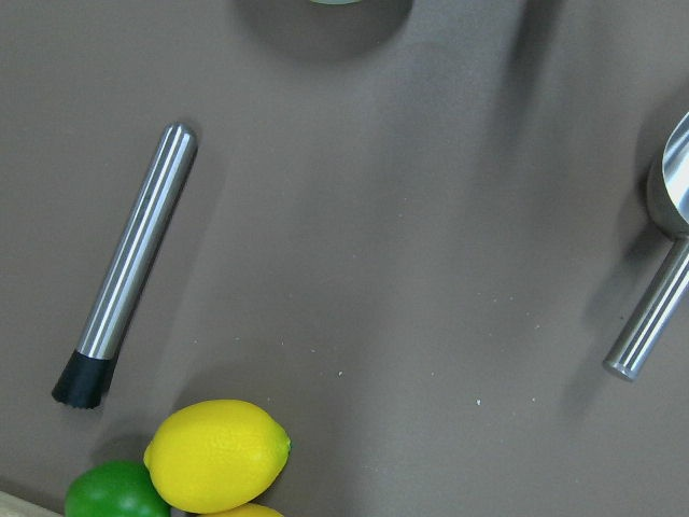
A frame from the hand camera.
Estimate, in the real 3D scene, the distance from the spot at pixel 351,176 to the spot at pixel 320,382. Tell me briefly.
Just about 14.9 cm.
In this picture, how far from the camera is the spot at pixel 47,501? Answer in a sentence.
The spot at pixel 47,501 sits about 36.2 cm away.
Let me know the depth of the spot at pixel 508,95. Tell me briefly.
35.3 cm, roughly.
